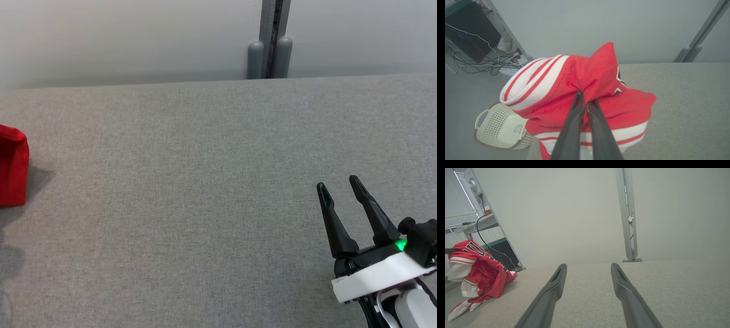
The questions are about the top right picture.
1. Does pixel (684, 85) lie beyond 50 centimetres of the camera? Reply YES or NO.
NO
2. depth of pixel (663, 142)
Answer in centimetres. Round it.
~23 centimetres
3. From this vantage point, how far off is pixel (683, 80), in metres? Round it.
~0.32 metres
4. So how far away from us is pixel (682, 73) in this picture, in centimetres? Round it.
~34 centimetres
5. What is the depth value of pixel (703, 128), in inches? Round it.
~9 inches
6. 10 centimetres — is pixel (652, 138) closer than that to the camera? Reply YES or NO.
NO
